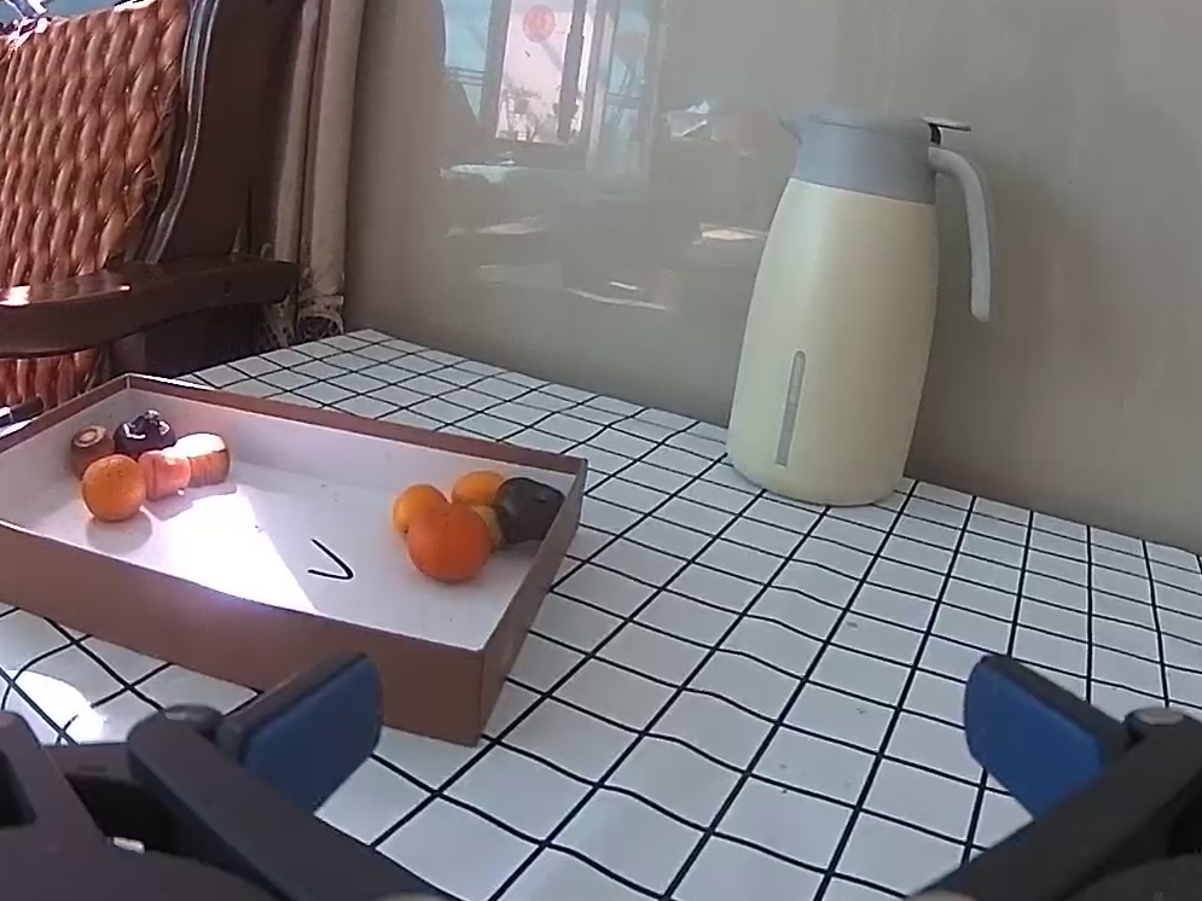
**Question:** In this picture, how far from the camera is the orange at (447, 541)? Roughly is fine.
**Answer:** The orange at (447, 541) sits about 44 cm away.

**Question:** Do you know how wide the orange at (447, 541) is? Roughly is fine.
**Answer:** 4 cm

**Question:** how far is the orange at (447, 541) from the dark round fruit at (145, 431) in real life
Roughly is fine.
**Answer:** My estimate is 24 cm.

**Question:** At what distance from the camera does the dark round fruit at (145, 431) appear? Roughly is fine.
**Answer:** 50 cm or so.

